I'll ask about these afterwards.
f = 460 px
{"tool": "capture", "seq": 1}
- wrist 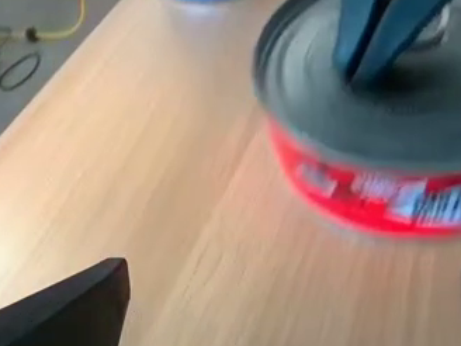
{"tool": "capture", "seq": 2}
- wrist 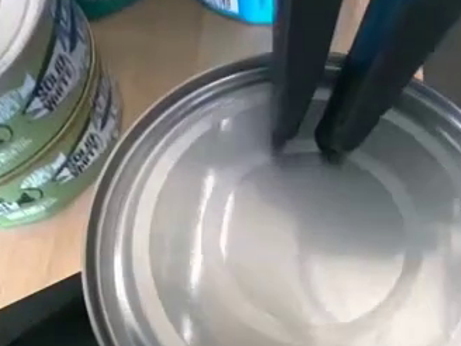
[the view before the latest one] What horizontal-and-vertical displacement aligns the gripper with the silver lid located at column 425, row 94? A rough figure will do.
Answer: right: 3 cm; up: 4 cm
